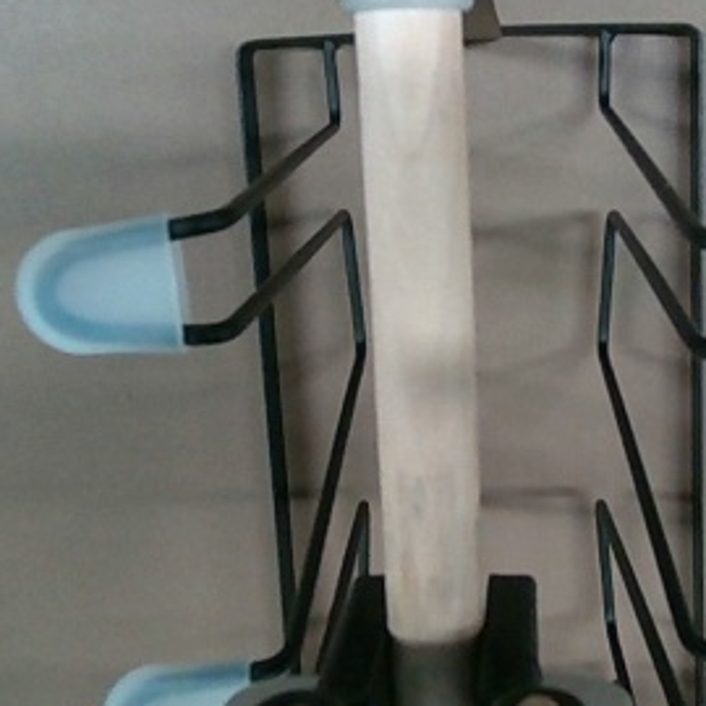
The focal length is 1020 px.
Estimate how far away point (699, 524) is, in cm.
31.8
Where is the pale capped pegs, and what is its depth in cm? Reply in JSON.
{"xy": [103, 296], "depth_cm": 14.5}
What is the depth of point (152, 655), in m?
0.332
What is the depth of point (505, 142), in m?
0.299
